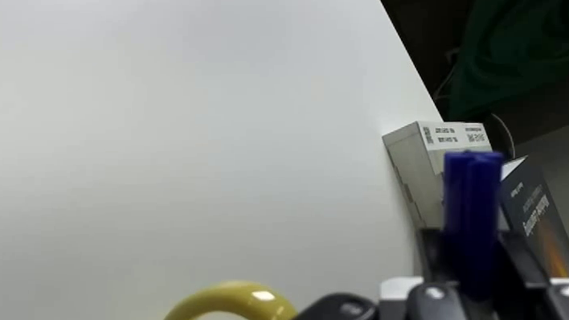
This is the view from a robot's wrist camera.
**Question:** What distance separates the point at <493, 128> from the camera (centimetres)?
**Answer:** 220.9cm

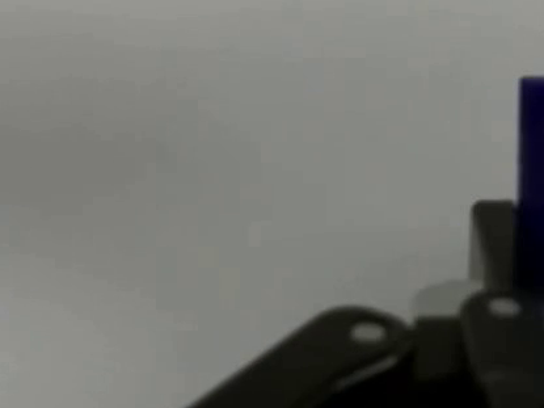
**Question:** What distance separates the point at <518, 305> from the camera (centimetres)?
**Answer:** 12.5cm

